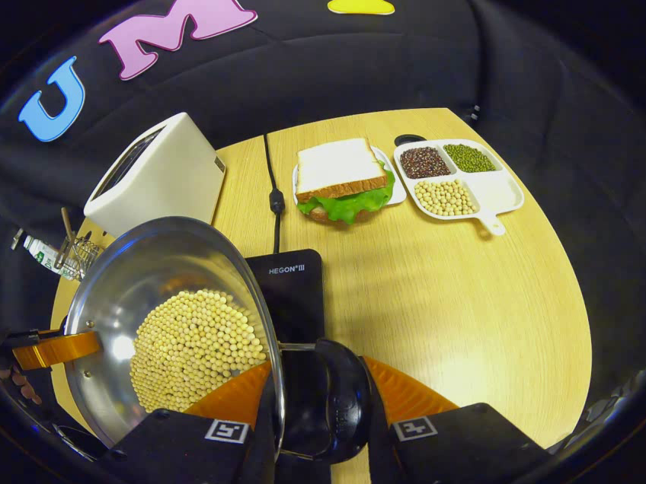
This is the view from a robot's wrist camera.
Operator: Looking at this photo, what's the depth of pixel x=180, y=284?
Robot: 8.2 in
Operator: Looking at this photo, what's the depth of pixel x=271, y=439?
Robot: 2.2 in
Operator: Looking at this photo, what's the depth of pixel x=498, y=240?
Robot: 9.4 in
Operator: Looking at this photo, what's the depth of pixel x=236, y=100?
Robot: 19.0 in
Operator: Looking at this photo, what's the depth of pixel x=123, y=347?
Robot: 7.0 in
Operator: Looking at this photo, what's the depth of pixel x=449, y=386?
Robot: 6.6 in
